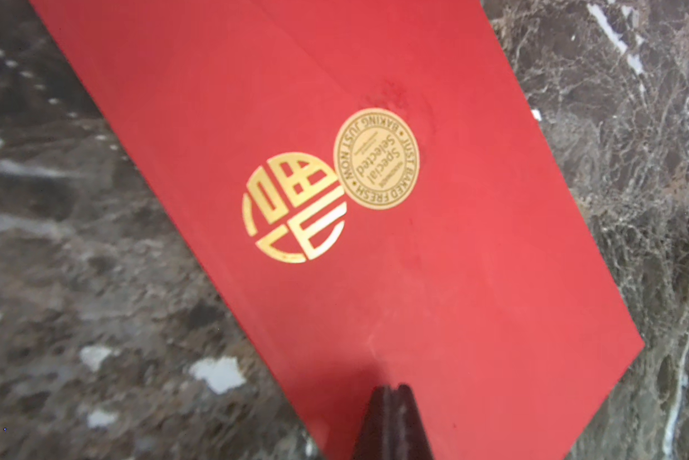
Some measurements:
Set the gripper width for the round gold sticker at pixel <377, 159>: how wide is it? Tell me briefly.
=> I'd estimate 24 mm.
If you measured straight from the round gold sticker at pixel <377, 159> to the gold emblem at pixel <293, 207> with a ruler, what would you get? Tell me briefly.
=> roughly 26 mm
